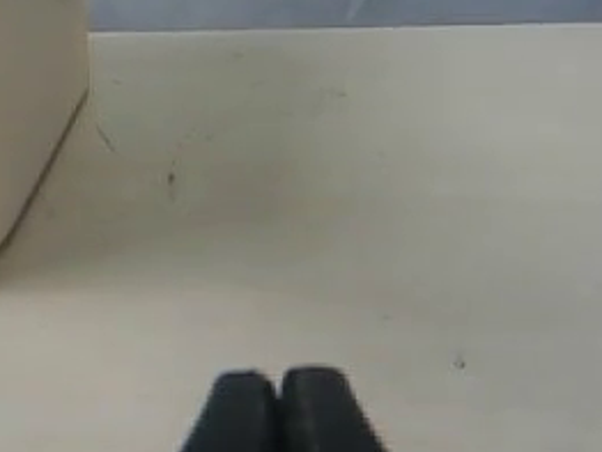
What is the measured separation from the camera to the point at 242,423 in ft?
0.34

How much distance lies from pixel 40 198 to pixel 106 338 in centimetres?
11.6

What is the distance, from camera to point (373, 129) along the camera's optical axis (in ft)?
1.93

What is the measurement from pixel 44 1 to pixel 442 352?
24.4 cm

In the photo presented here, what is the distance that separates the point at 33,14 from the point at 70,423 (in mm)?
194

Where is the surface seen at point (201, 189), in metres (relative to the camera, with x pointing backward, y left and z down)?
(-0.543, 0.048, -0.018)

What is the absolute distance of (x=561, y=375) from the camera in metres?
0.43

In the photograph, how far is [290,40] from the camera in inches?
26.98

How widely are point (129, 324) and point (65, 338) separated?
1.01 inches

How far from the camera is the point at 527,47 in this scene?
2.195 feet

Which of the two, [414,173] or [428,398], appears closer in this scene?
[428,398]

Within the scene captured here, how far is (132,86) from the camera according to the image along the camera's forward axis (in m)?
0.64

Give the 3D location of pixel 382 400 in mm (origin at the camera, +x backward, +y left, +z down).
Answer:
(-417, -30, 63)

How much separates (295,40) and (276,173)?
0.16 m

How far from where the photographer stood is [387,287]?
47.3 centimetres

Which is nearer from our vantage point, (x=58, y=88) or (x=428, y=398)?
(x=428, y=398)

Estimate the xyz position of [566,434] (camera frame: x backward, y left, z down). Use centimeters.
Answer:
(-40.1, -9.2, 7.2)

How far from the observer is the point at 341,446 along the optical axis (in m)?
0.10

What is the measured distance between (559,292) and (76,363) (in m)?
0.20

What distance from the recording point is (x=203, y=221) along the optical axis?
518 mm
